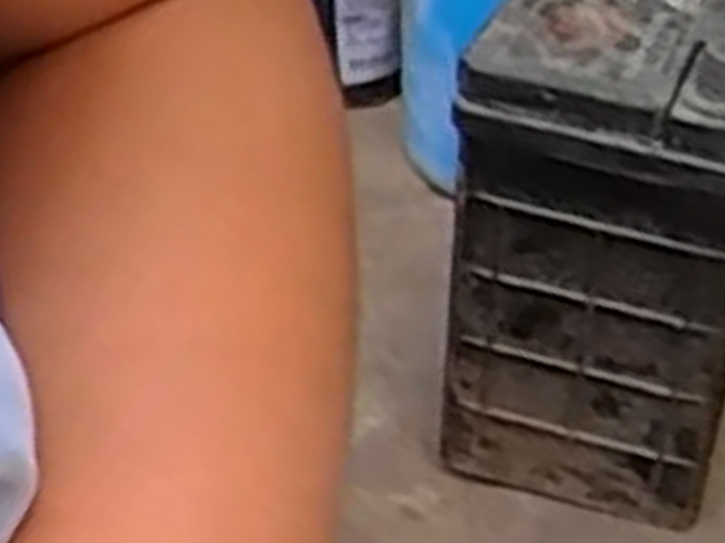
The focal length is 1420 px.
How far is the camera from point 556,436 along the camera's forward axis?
611 mm

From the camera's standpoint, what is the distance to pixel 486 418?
620 millimetres

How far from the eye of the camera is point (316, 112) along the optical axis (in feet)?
0.864

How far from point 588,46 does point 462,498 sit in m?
0.217

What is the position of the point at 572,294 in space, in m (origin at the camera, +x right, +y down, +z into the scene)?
(0.084, 0.009, 0.564)

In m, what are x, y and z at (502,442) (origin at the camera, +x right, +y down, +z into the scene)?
(0.062, 0.076, 0.625)

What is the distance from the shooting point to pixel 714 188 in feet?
1.668

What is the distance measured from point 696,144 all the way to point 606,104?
0.118 ft

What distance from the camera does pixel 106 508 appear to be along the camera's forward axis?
0.201 m

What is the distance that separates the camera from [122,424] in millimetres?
212

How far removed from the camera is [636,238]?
1.760 feet

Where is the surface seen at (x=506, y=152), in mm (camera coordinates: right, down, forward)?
(55, -45, 539)

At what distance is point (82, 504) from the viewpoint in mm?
202

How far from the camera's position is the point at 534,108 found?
0.525m
